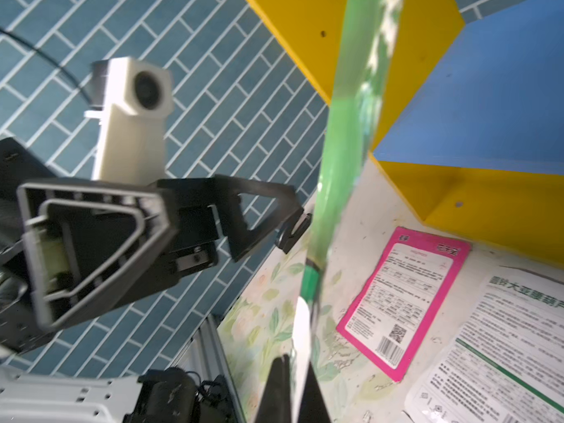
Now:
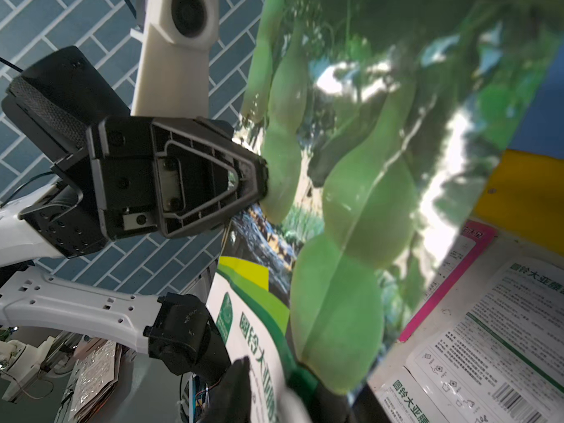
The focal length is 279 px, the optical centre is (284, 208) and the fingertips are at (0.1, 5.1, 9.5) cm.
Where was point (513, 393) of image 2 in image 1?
out of view
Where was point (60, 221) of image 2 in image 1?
[1, 318]
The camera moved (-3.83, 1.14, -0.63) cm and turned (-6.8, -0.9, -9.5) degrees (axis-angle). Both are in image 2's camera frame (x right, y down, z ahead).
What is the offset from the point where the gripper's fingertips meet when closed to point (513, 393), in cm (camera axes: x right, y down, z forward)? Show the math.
Match in image 1: out of view, so can't triangulate
Estimated depth ≈ 24.2 cm
Right of the camera ≈ 19.9 cm
Down from the camera ≈ 15.0 cm
From the fingertips = (right, down, depth) − fingertips = (19.9, 15.0, 24.2) − (0.1, 5.1, 9.5) = (19.8, 9.9, 14.7) cm
Would closing now pinch that exact spot? no
